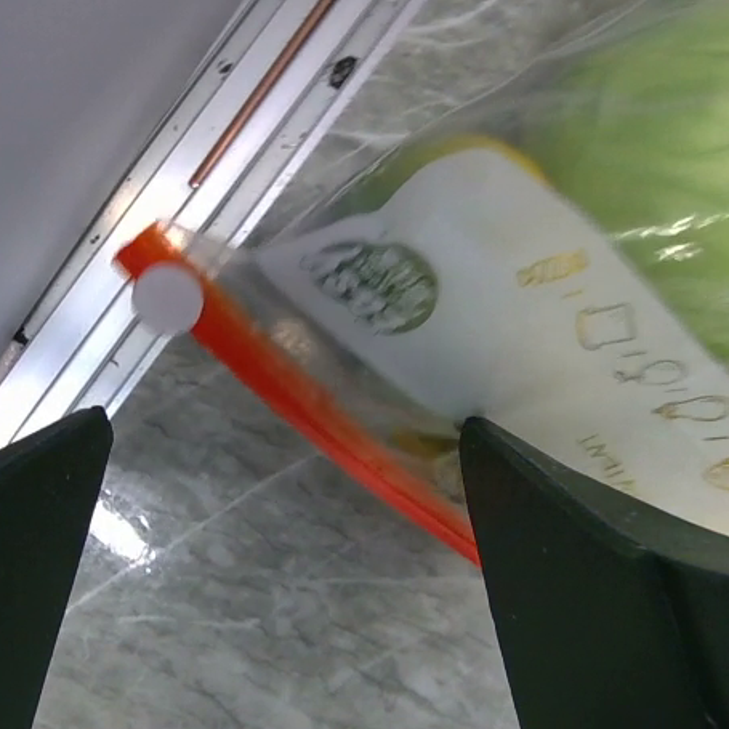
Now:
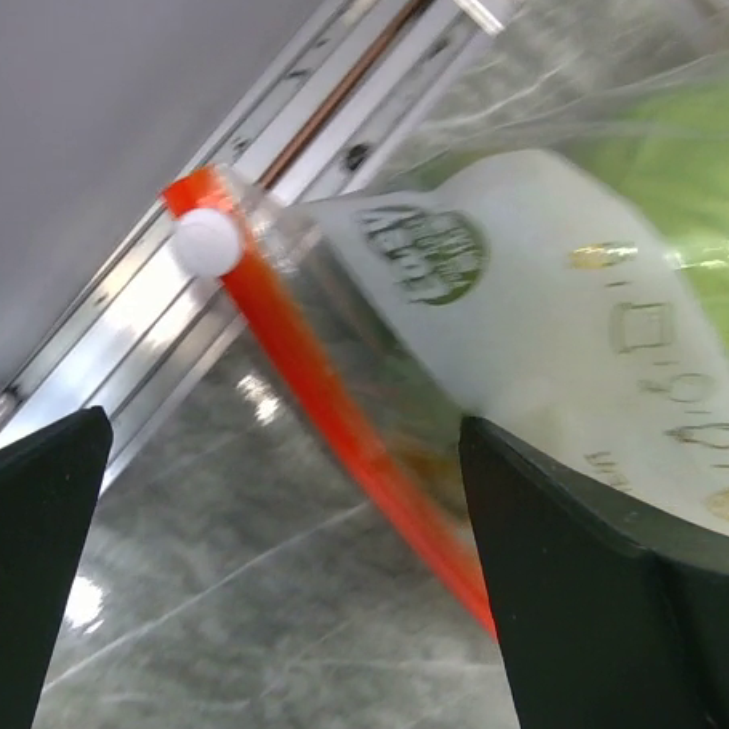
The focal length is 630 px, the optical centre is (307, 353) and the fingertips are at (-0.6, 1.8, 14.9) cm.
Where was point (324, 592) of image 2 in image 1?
[327, 515]
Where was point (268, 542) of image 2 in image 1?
[268, 469]
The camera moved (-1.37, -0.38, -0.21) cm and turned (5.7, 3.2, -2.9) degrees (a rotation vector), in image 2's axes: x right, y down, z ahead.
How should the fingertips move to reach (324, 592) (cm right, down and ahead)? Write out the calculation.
In image 1: (327, 515)
Lens distortion: small
Without the rotation = (327, 515) rotated by (-5.7, -3.2, 2.9) degrees = (282, 584)
Parallax in x = 282 - 324 = -42 px
Pixels from centre = 282 - 307 = -25 px
Depth = (focal length * move right - pixels from centre * move ahead) / parallax = (630 * (-1.37) - (-25) * (-0.21)) / (-42) = (-863.1 - 5.25) / (-42) = -868.35 / (-42) = 20.7 cm
Right of the camera = (x - centre x) * depth / focal length = (324 - 307) * 20.7 / 630 = 0.6 cm
Down from the camera = (y - centre y) * depth / focal length = (592 - 353) * 20.7 / 630 = 7.9 cm
Offset = (right, down, depth) - fingertips = (0.6, 7.9, 20.7) - (-0.6, 1.8, 14.9) = (1.2, 6.1, 5.8) cm
Between the fingers? no
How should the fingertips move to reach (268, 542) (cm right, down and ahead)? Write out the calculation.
In image 1: (268, 469)
Lens distortion: small
Without the rotation = (268, 469) rotated by (-5.7, -3.2, 2.9) degrees = (224, 533)
Parallax in x = 224 - 268 = -44 px
Pixels from centre = 224 - 307 = -83 px
Depth = (focal length * move right - pixels from centre * move ahead) / parallax = (630 * (-1.37) - (-83) * (-0.21)) / (-44) = (-863.1 - 17.43) / (-44) = -880.53 / (-44) = 20.0 cm
Right of the camera = (x - centre x) * depth / focal length = (268 - 307) * 20.0 / 630 = -1.2 cm
Down from the camera = (y - centre y) * depth / focal length = (542 - 353) * 20.0 / 630 = 6.0 cm
Offset = (right, down, depth) - fingertips = (-1.2, 6.0, 20.0) - (-0.6, 1.8, 14.9) = (-0.6, 4.2, 5.1) cm
Between the fingers? no
